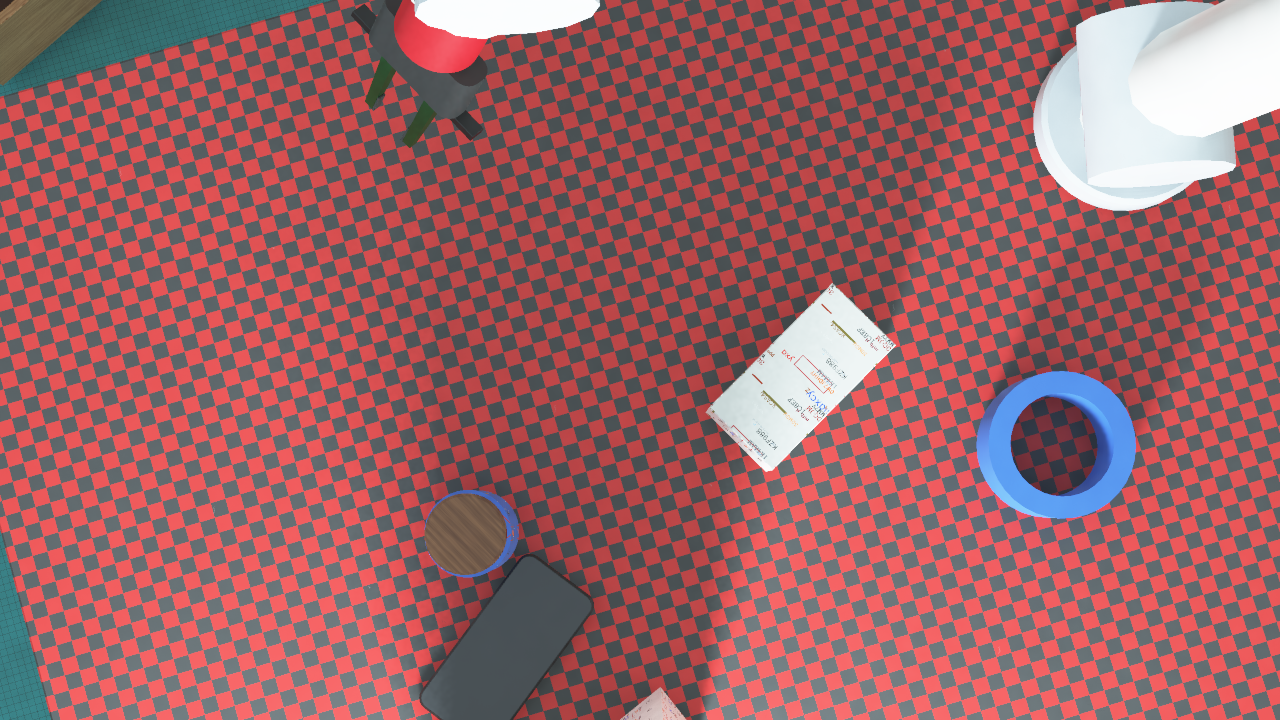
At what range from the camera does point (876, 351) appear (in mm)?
1291

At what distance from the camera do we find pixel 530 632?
134.3 cm

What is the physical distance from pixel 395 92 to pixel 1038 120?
1.619 ft

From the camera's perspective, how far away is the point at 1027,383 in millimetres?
1316

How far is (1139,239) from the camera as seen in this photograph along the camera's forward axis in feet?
4.502

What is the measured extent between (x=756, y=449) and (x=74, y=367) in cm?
52.6

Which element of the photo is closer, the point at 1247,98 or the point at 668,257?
the point at 1247,98

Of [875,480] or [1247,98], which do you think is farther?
[875,480]

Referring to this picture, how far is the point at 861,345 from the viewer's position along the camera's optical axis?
1.291m

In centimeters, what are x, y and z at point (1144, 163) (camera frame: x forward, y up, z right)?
(123.8, 13.6, 35.0)

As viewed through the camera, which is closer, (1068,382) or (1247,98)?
(1247,98)

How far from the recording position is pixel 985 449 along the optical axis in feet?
4.350

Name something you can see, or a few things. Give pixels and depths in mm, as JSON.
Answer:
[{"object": "phone", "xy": [508, 645], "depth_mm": 1342}, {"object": "jar", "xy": [471, 532], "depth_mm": 1252}]

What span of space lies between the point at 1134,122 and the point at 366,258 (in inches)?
22.67

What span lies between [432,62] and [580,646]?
0.479m

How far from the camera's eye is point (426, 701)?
1339mm

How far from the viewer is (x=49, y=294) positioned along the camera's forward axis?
1.372 meters

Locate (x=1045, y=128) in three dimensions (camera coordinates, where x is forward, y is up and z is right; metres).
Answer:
(1.346, 0.174, 0.305)
